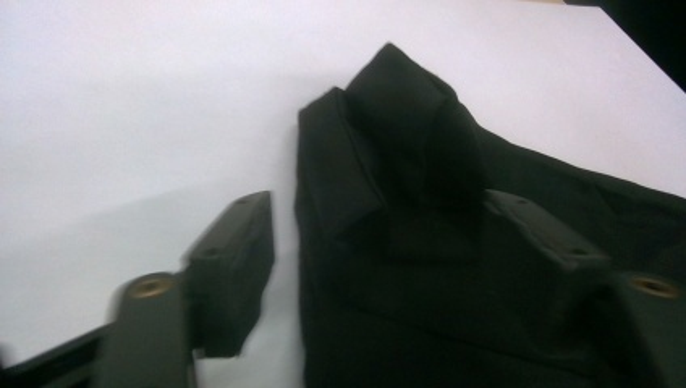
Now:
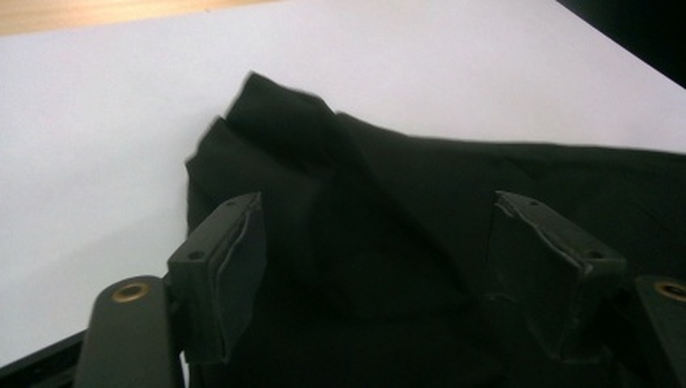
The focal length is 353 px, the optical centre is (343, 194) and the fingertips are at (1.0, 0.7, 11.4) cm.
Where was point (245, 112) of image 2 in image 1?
[366, 85]
